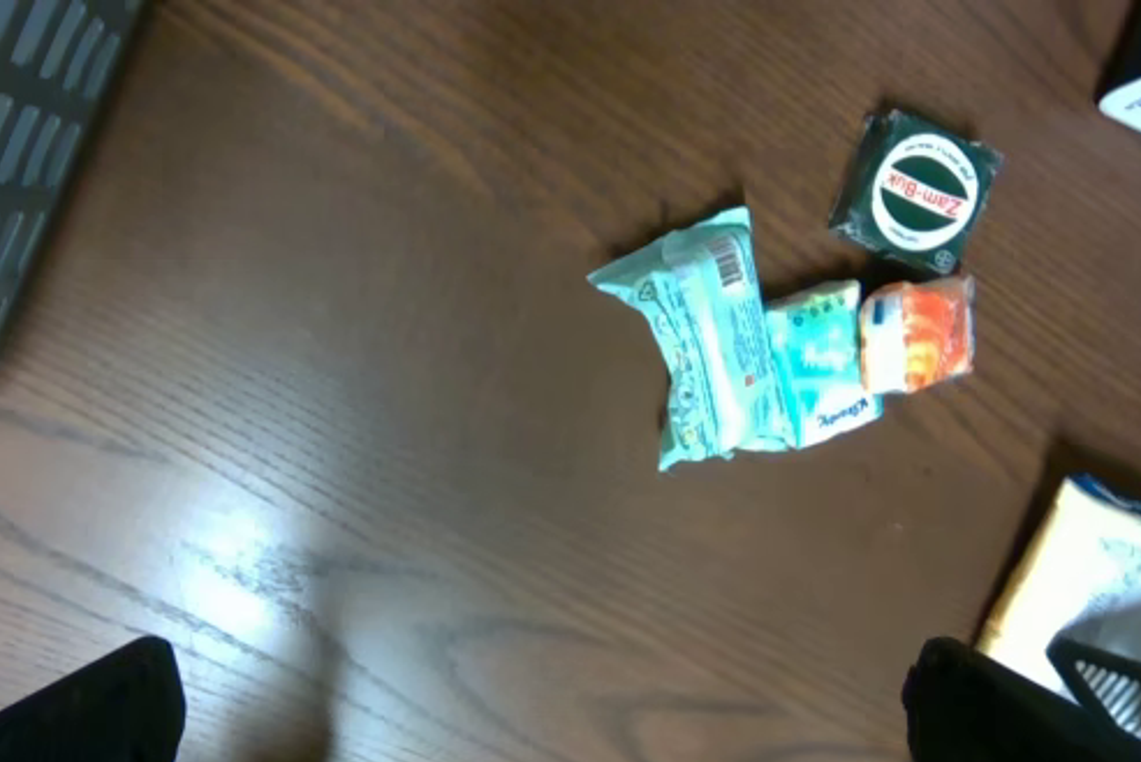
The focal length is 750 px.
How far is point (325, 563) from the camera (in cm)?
37.6
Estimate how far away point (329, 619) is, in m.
0.38
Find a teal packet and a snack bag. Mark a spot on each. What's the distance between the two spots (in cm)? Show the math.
Teal packet: pixel (688, 279), depth ≈ 34.6 cm
Snack bag: pixel (915, 313), depth ≈ 35.6 cm
Gap across the image ≈ 11.1 cm
Depth gap = 35.6 - 34.6 = 1.0 cm
Distance = √(gap across the image² + depth gap²) = √(11.1² + 1.0²) = 11.1 cm
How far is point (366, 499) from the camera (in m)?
0.37
